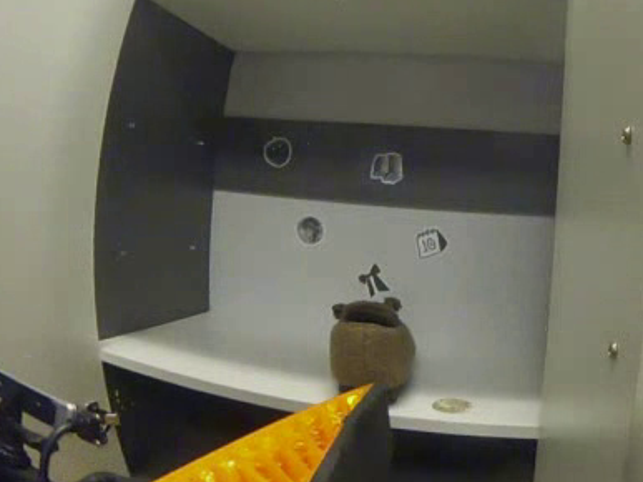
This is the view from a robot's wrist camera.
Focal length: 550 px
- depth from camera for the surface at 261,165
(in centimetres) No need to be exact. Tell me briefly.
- Looks like 78 centimeters.
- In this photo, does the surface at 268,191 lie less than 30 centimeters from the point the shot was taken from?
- No
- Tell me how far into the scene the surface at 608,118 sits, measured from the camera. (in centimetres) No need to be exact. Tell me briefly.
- About 22 centimeters.
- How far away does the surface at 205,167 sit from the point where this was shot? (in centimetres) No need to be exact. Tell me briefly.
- Close to 77 centimeters.
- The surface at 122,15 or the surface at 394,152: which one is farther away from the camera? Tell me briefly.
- I'd go with the surface at 394,152.
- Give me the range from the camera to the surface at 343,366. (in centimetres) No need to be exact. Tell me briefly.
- 51 centimeters, roughly.
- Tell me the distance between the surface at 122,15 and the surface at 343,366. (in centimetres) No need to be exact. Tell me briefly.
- Approximately 47 centimeters.
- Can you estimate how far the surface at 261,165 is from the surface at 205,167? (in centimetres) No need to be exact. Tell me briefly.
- approx 8 centimeters
